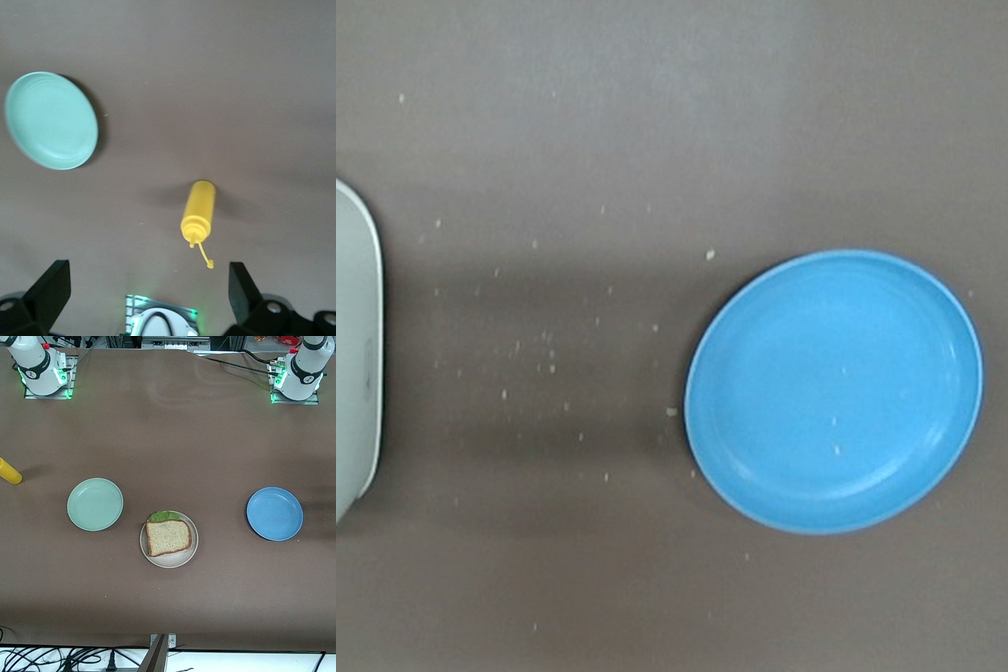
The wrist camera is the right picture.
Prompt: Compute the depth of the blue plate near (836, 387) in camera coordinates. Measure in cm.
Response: about 49.9cm

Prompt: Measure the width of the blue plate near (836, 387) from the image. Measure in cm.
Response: about 20.0cm

